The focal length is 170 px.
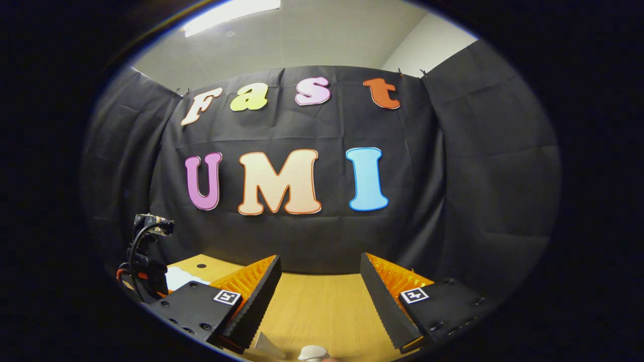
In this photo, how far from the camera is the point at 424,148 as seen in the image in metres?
0.761

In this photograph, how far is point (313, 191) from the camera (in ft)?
2.433

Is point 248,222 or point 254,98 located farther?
point 254,98

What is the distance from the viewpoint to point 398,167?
0.761 m

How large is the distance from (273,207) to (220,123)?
66.9cm

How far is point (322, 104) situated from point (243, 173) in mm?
605

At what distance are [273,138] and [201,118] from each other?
0.600 meters

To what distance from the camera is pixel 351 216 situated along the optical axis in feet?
2.383

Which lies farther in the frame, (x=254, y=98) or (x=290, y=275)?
(x=254, y=98)

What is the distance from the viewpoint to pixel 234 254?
68.5cm

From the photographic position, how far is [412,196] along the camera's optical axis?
0.741 metres

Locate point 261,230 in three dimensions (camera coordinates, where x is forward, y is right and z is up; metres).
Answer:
(0.701, -0.289, -0.241)

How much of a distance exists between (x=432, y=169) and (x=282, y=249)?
3.081 feet

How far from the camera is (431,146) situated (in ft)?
2.532

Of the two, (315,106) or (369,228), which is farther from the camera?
(315,106)

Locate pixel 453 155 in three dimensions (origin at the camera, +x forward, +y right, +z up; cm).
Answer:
(69.1, 76.4, 19.7)

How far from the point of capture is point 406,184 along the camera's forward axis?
746 millimetres

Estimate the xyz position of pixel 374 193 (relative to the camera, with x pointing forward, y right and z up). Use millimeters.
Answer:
(744, 251, -43)

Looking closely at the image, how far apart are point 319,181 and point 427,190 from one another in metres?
0.595

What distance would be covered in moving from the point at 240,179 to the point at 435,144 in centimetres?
112.6

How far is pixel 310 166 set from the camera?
758mm
